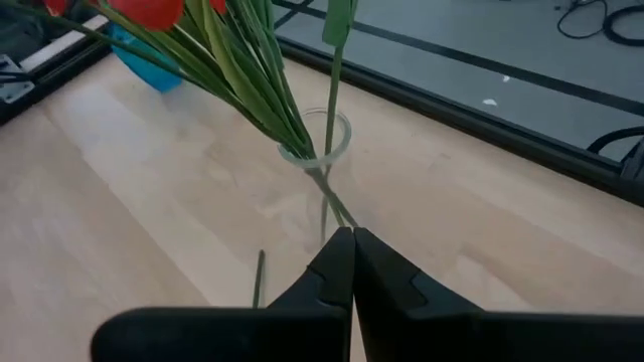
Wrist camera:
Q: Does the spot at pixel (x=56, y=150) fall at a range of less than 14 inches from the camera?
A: nope
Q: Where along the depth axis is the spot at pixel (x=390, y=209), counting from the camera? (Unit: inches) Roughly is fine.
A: about 12 inches
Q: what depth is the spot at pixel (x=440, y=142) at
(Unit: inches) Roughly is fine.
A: about 14 inches
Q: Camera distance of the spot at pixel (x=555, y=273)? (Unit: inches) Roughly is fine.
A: about 10 inches
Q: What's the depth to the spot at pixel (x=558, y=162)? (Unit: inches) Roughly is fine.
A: about 12 inches
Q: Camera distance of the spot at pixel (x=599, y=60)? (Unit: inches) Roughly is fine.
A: about 59 inches
